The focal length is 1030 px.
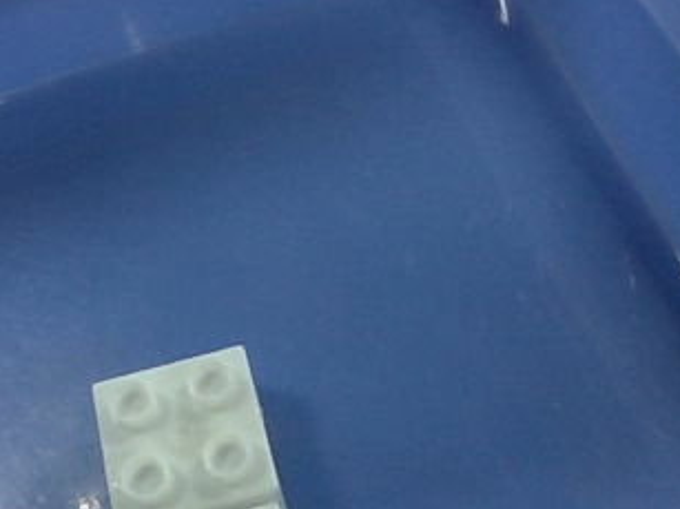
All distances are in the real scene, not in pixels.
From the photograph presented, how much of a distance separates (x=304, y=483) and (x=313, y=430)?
0.47 inches

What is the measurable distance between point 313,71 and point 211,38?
0.03 meters

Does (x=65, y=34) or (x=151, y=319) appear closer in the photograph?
(x=151, y=319)

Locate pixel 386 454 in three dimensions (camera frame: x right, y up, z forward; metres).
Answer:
(0.010, -0.043, 0.219)

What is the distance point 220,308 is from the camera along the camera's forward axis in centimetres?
23.8

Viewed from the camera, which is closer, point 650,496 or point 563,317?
point 650,496

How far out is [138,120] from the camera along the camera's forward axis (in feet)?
0.88

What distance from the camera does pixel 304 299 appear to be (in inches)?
9.39

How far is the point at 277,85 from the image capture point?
0.27m

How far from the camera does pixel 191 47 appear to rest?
28.0cm

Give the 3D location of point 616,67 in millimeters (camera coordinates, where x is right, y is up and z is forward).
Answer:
(65, 44, 249)

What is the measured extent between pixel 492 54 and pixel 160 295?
0.357ft

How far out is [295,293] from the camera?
0.786 ft

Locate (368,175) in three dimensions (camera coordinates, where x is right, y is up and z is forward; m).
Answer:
(0.007, 0.019, 0.256)

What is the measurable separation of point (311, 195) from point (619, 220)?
0.240 ft

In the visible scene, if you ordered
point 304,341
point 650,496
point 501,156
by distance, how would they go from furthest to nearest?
point 501,156 → point 304,341 → point 650,496

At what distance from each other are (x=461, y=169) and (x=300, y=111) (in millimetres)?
45

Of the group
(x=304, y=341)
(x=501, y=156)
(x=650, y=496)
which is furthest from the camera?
(x=501, y=156)

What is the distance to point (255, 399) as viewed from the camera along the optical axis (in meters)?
0.20

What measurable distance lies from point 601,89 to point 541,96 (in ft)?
0.06

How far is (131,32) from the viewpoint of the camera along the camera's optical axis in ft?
0.91

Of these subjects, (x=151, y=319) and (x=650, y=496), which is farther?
(x=151, y=319)

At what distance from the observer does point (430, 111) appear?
0.871ft
